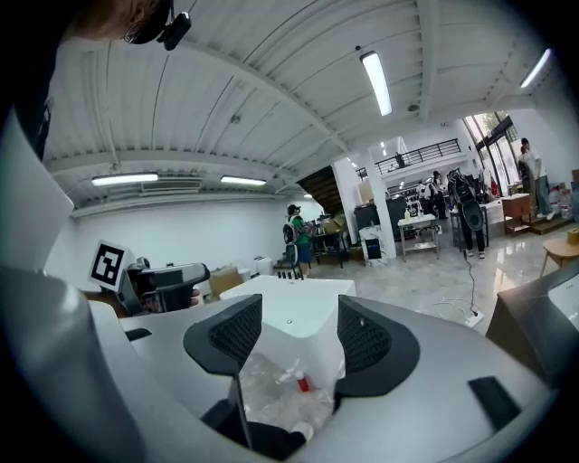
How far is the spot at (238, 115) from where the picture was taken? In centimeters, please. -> 150.0 centimeters
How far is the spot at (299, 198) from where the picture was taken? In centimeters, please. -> 656.3 centimeters
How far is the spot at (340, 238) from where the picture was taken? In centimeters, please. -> 342.6 centimeters
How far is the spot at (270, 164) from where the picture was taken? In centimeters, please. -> 319.5 centimeters
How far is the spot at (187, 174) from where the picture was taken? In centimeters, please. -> 236.8 centimeters
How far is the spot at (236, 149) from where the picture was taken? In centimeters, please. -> 226.3 centimeters
